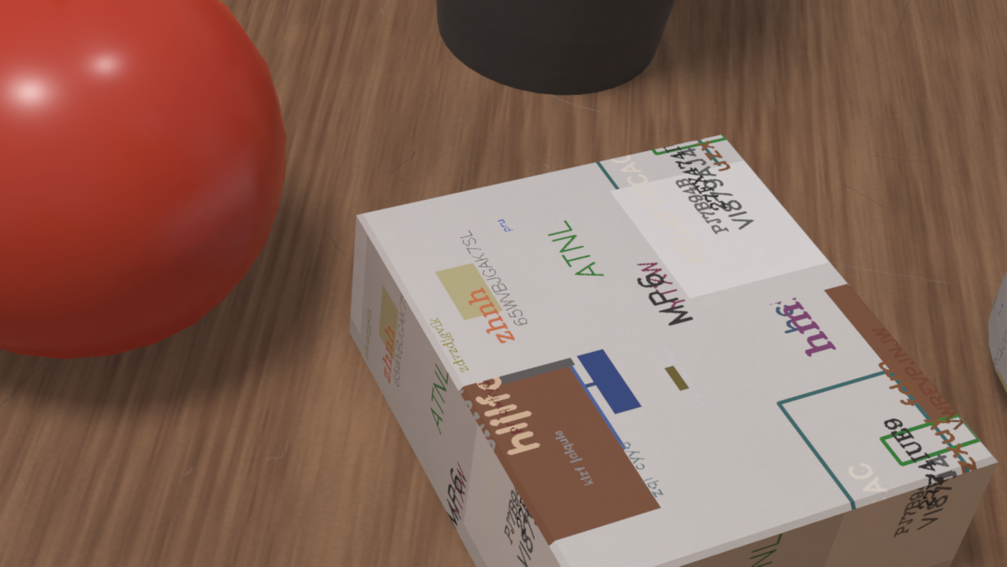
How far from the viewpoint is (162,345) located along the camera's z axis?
29.1 centimetres

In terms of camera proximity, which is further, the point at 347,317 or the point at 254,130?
the point at 347,317

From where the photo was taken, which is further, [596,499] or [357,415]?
[357,415]

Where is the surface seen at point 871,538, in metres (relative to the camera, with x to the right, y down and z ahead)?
(0.055, 0.038, 0.252)

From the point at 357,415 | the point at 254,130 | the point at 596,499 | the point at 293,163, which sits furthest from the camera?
the point at 293,163

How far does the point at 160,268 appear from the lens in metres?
0.256

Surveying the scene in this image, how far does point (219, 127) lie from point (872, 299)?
131 millimetres

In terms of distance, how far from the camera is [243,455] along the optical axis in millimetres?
275

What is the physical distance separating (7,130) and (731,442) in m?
0.114

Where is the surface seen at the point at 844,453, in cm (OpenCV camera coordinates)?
(5.0, 2.5, 25.0)

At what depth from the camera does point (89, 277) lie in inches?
9.89

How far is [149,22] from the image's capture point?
10.03 inches

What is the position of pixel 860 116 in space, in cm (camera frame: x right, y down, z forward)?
(7.6, -3.6, 36.1)

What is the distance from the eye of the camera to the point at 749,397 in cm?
25.6

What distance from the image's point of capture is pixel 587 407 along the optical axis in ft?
0.824

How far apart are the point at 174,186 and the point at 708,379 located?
86mm

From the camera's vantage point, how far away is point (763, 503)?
241 millimetres

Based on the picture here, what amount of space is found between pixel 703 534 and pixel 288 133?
0.457ft

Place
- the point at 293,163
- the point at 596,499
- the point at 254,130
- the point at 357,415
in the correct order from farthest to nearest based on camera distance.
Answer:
the point at 293,163, the point at 357,415, the point at 254,130, the point at 596,499

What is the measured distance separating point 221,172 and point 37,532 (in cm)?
6.2

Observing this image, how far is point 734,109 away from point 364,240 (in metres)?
0.112

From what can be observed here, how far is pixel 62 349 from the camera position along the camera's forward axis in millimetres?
265

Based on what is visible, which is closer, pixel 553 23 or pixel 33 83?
pixel 33 83
